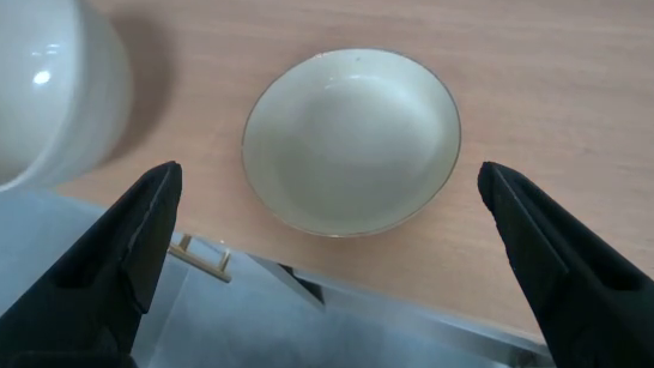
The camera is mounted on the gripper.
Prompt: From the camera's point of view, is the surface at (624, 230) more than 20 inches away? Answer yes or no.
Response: no

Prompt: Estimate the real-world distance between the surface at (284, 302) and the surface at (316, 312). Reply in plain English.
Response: The 3D distance between the surface at (284, 302) and the surface at (316, 312) comes to 8.8 centimeters.

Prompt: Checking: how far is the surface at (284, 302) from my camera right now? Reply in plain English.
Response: In this image, the depth of the surface at (284, 302) is roughly 100.3 centimeters.

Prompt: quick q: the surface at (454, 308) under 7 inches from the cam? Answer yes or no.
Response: no

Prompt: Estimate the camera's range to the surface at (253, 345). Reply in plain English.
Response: The estimated depth of the surface at (253, 345) from the camera is 97.5 centimeters.

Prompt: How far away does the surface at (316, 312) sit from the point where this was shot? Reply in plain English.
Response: The camera is separated from the surface at (316, 312) by 97.8 centimeters.

